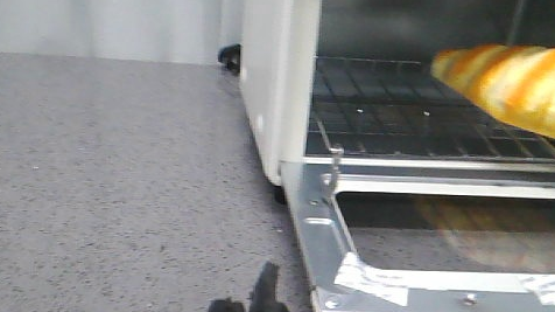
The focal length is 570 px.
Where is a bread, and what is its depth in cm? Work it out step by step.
Pixel: (536, 89)
Edges: (524, 127), (545, 48)
Apparent size = √((545 − 524)² + (127 − 48)²) = 82 px
Physical size ≈ 5.8 cm
Depth = focal length × physical size ÷ apparent size = 570 × 5.8 ÷ 82 = 40.3 cm
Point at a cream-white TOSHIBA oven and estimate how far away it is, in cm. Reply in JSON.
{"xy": [451, 220], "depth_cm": 44.7}
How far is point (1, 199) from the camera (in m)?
0.420
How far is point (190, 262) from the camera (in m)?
0.372
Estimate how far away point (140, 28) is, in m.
0.719
